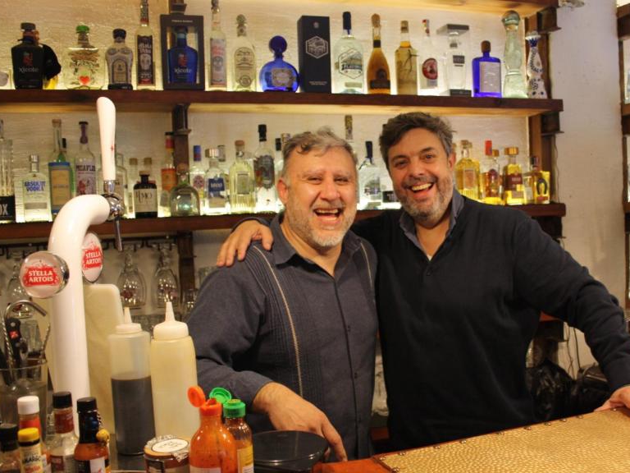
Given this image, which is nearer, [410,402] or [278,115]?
[410,402]

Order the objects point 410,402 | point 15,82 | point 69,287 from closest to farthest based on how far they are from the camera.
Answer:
1. point 69,287
2. point 410,402
3. point 15,82

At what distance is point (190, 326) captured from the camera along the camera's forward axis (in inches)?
62.8

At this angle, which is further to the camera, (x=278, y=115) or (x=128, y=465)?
(x=278, y=115)

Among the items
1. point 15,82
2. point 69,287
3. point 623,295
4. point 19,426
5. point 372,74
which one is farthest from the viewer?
point 623,295

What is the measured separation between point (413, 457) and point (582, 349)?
250cm

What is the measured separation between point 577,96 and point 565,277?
1.77m

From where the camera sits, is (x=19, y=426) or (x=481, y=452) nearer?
(x=19, y=426)

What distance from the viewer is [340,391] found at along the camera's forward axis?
1687 mm

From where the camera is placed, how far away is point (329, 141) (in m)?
1.78

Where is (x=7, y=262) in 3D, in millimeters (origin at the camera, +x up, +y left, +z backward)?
(-97, 1147, -2647)

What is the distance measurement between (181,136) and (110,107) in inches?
55.3

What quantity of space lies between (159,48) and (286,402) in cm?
188

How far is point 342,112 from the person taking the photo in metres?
2.98

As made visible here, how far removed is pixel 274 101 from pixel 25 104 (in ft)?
2.86

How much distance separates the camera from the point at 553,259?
1.87 metres

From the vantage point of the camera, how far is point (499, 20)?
128 inches

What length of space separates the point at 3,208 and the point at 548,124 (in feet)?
7.70

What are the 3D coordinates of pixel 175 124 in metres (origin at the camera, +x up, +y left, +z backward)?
(0.42, 0.53, -2.63)

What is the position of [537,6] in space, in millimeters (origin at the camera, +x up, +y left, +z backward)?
(1022, -988, -3031)

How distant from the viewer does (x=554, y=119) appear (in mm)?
3185

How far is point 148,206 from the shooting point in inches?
102

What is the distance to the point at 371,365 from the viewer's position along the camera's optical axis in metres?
1.77
